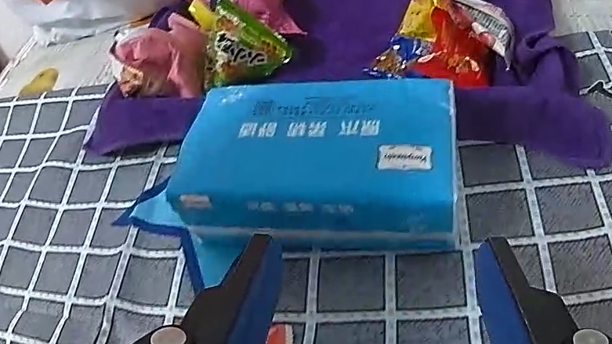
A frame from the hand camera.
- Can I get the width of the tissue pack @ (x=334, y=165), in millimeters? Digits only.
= 91
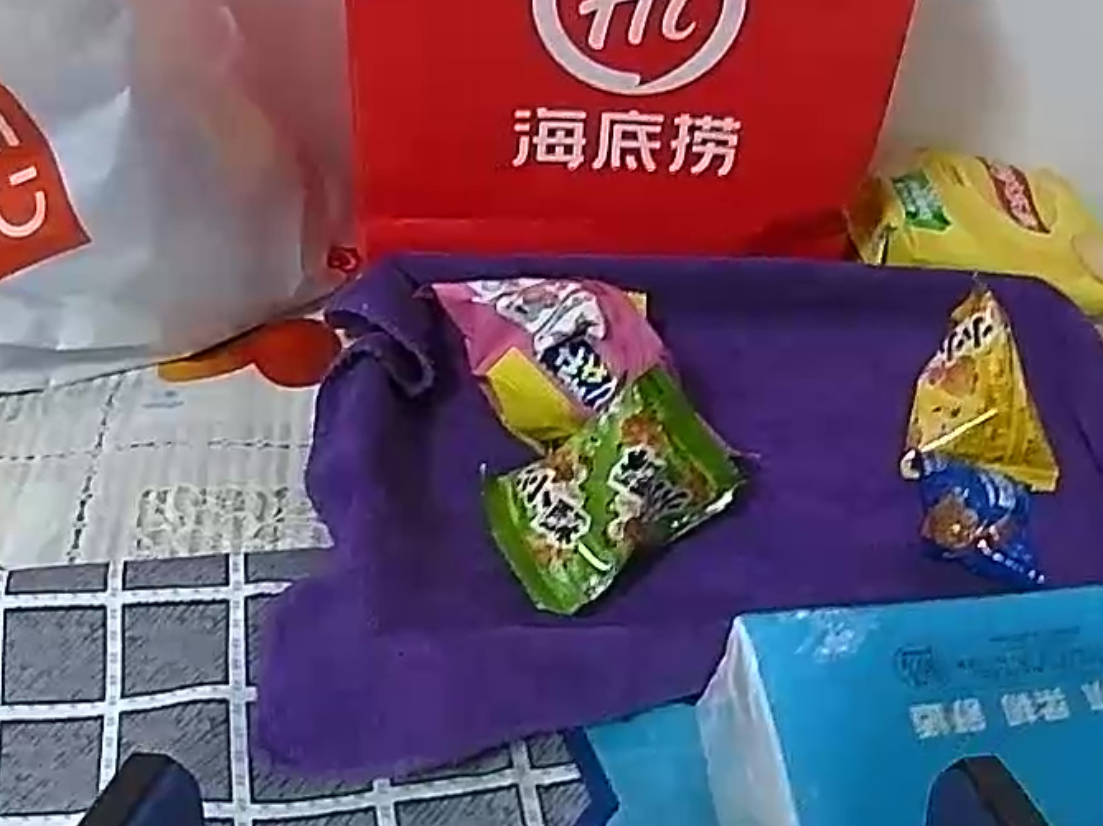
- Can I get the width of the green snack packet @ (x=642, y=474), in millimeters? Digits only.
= 44
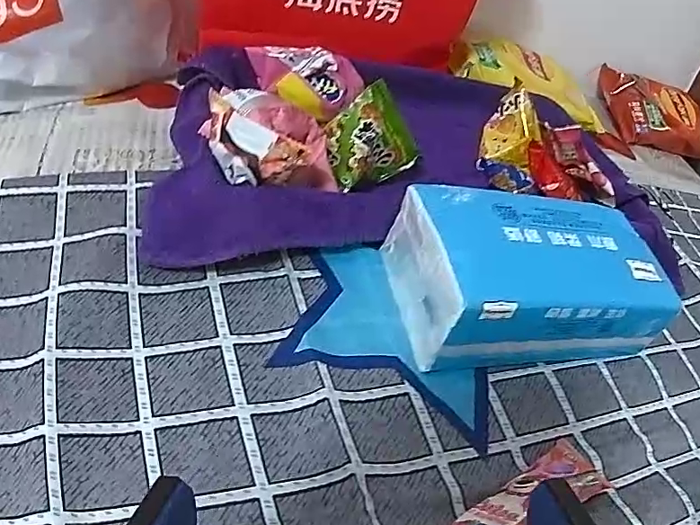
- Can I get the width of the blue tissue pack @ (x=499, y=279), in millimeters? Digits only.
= 92
